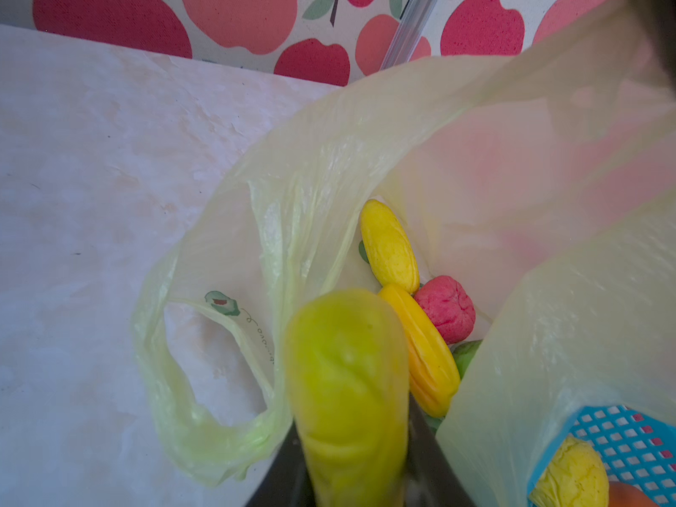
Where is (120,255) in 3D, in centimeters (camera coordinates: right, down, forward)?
(-18.7, 0.1, 26.2)

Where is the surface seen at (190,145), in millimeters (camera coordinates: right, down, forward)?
(-179, -125, 357)

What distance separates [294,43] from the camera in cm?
55.5

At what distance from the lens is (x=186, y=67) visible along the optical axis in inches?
17.11

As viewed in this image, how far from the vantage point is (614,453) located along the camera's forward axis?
0.280 m

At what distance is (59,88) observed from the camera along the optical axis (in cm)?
32.9

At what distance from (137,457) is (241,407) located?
0.214 feet

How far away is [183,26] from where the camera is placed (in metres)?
0.467

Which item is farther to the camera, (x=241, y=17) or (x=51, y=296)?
(x=241, y=17)

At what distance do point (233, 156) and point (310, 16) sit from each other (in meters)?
0.351

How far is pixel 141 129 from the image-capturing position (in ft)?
1.122

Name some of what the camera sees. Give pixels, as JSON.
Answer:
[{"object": "long yellow-green fruit", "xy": [347, 385]}]

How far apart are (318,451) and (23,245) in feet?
0.983

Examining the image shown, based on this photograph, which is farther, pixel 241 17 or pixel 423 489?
pixel 241 17

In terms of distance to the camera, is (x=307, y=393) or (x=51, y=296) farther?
(x=51, y=296)

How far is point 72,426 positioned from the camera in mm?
198

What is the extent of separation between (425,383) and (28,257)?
13.16 inches

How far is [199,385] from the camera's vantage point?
0.232 m
